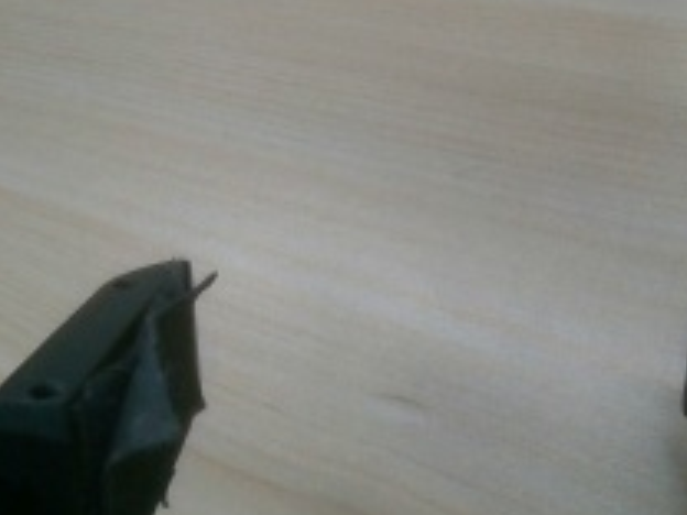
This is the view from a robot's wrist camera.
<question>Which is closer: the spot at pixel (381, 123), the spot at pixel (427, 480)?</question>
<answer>the spot at pixel (427, 480)</answer>
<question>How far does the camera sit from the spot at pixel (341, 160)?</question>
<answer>roughly 0.161 m</answer>
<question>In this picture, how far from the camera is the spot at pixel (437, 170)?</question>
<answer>roughly 0.152 m</answer>
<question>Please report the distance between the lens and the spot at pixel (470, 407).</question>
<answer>roughly 0.129 m</answer>
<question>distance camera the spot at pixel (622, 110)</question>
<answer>roughly 0.144 m</answer>
